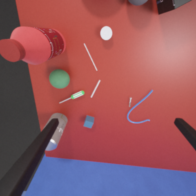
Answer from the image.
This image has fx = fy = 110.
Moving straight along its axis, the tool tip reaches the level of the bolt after 25.3 centimetres.
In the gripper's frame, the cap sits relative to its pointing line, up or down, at 7.5 centimetres up.
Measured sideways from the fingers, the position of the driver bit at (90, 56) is 5.1 centimetres left.
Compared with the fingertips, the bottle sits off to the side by 13.0 centimetres left.
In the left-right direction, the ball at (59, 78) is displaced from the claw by 13.4 centimetres left.
